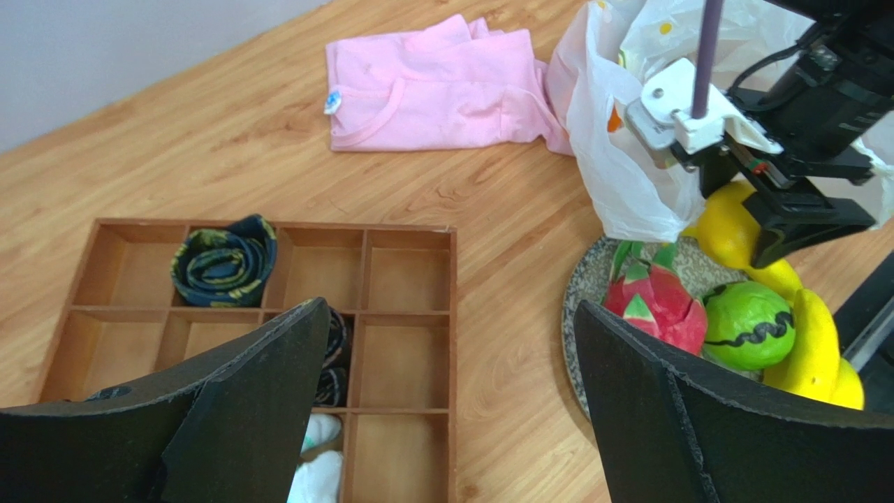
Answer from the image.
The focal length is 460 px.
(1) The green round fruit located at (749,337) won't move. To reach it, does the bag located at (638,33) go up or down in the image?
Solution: Down.
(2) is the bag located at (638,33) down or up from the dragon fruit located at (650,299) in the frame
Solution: Up.
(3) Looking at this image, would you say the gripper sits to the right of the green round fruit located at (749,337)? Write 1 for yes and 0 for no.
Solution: 0
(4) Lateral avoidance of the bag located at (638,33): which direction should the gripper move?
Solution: Left.
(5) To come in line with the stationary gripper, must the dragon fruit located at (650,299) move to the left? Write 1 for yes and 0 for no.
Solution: 1
